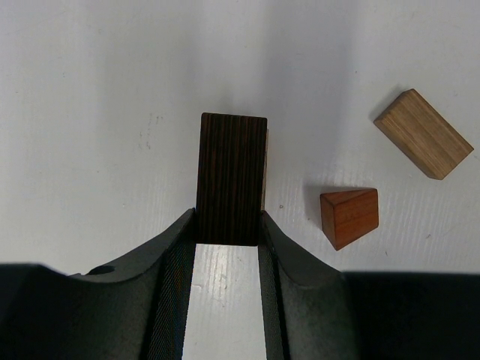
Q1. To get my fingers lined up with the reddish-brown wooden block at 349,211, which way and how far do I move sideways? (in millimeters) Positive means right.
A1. 77

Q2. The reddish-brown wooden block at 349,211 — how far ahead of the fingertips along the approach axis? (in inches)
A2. 1.0

